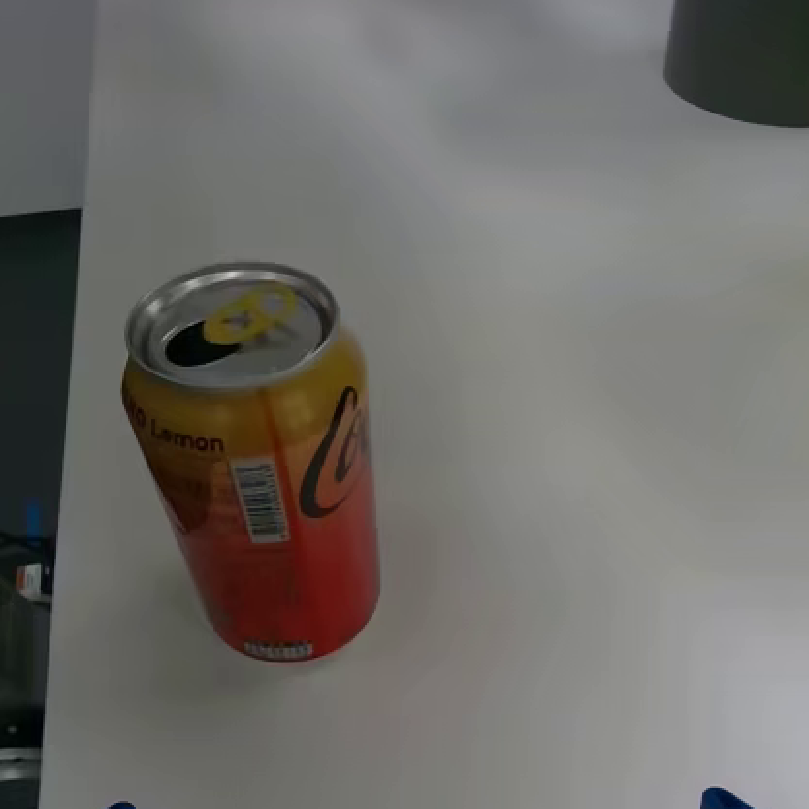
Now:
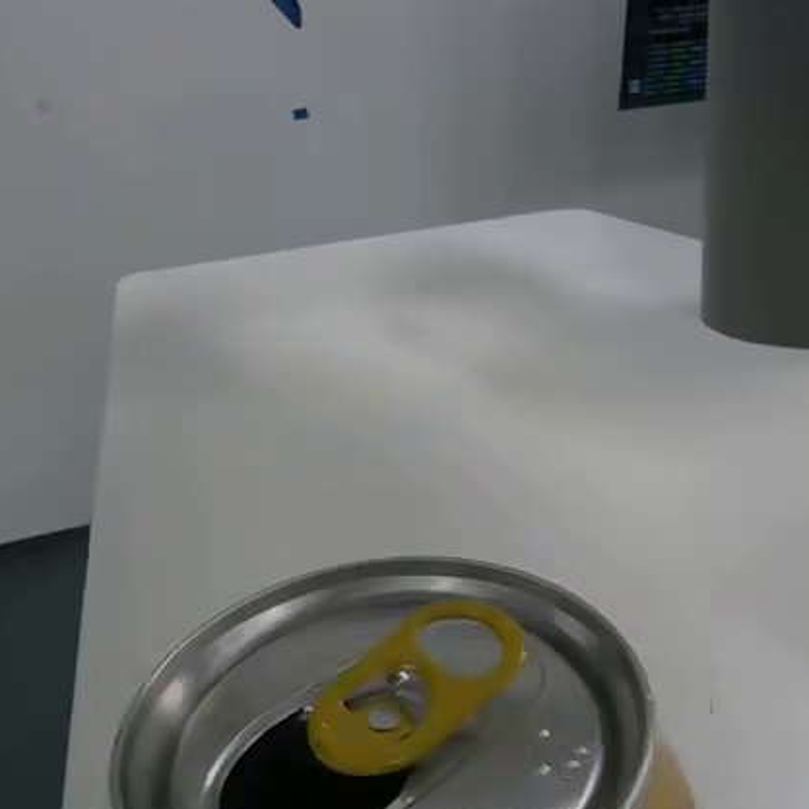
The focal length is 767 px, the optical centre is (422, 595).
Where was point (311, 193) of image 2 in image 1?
out of view
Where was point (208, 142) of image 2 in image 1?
out of view
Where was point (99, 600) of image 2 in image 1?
[91, 277]
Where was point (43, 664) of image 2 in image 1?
[40, 349]
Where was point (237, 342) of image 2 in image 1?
[223, 30]
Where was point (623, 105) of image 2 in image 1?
out of view
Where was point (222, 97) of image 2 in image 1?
out of view
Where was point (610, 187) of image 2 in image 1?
out of view
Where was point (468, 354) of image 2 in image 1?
[438, 77]
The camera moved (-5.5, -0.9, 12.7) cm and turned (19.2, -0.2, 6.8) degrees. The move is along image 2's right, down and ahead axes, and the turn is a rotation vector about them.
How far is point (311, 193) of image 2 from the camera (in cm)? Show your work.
Same point in image 1: out of view, so can't triangulate
Estimated depth ≈ 172.2 cm
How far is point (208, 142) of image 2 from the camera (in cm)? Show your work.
Same point in image 1: out of view, so can't triangulate
Estimated depth ≈ 162.4 cm
